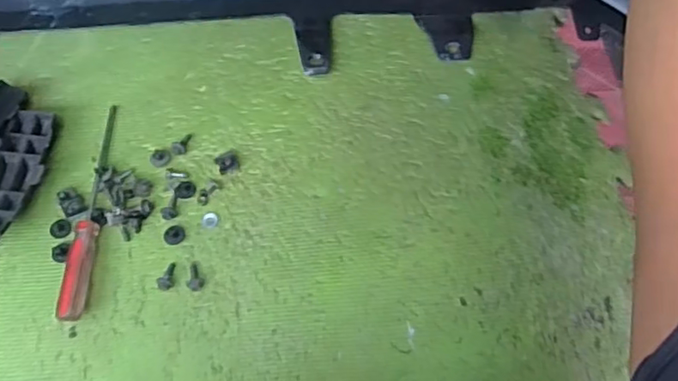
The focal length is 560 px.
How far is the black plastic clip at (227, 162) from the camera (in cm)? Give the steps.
Edges: (215, 164), (238, 154)
Actual size across the line of sight ≈ 2.5 cm
Apparent size = sqrt((238 - 215)^2 + (164 - 154)^2) = 25 px
Distance from the camera = focal length * actual size / apparent size = 560 * 2.5 / 25 = 56.0 cm
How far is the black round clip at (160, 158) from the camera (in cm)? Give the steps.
Edges: (149, 158), (171, 158)
Actual size across the line of sight ≈ 2.3 cm
Apparent size = 171 - 149 = 22 px
Distance from the camera = focal length * actual size / apparent size = 560 * 2.3 / 22 = 58.5 cm
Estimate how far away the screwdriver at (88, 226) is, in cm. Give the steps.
Edges: (114, 104), (68, 321)
Actual size across the line of sight ≈ 21.9 cm
Apparent size = sqrt((114 - 68)^2 + (321 - 104)^2) = 222 px
Distance from the camera = focal length * actual size / apparent size = 560 * 21.9 / 222 = 55.2 cm
